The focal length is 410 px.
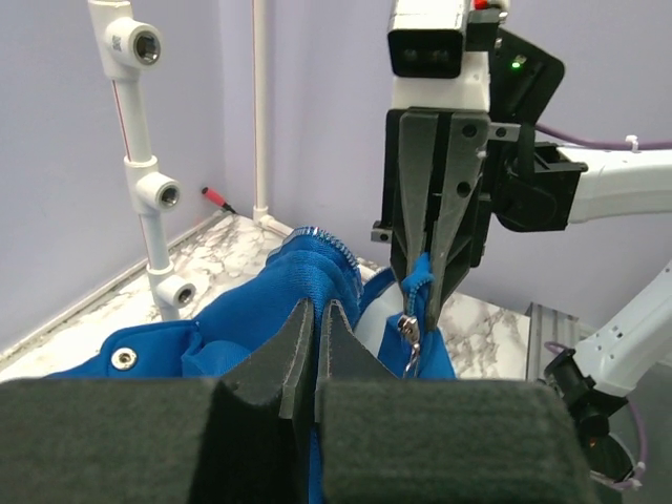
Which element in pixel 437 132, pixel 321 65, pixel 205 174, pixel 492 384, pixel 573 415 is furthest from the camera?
pixel 205 174

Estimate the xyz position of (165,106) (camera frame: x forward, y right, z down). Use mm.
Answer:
(751, -320, -277)

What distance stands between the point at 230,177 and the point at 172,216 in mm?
183

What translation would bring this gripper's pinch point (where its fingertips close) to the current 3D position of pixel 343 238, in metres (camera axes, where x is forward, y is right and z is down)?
(0.807, 0.017, -0.061)

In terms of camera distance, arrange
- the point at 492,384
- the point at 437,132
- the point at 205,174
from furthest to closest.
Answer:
the point at 205,174
the point at 437,132
the point at 492,384

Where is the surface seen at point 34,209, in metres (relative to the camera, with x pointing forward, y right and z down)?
(0.595, -0.447, -0.070)

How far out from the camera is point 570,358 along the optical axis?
0.533 meters

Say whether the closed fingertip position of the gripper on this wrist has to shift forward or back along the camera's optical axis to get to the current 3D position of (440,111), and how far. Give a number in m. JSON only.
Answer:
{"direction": "forward", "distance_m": 0.091}

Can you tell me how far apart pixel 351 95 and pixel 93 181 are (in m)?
0.475

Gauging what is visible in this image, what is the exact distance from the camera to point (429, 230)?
0.240 m

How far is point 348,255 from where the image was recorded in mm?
161

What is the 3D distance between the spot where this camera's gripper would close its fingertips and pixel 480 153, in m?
0.142

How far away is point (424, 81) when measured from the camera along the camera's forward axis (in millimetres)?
248

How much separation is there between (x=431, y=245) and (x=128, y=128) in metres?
0.347

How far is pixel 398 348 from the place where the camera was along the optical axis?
0.705 ft

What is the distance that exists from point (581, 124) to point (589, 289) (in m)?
0.320

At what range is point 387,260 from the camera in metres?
0.935

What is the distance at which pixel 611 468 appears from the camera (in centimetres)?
57.0

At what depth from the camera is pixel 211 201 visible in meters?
0.971

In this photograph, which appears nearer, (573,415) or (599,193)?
(599,193)

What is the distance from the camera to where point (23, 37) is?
0.510 metres

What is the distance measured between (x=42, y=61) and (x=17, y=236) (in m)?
0.245

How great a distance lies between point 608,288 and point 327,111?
0.634 m

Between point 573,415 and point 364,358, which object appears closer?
point 364,358

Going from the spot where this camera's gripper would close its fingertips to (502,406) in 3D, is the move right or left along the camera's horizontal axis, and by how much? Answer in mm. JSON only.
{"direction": "right", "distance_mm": 20}

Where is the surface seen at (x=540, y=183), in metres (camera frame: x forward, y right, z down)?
(0.322, 0.158, -0.058)
